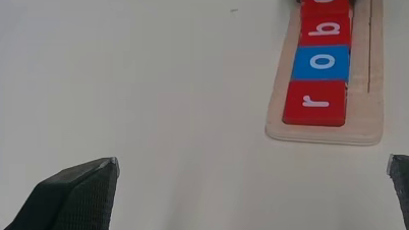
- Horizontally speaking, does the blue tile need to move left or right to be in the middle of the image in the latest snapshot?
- Left
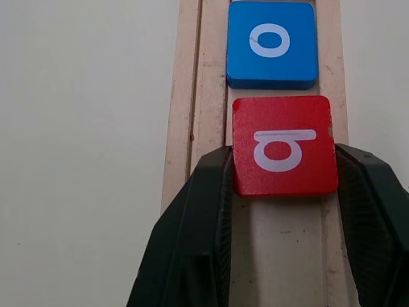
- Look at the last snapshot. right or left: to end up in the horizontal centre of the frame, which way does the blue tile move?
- Left
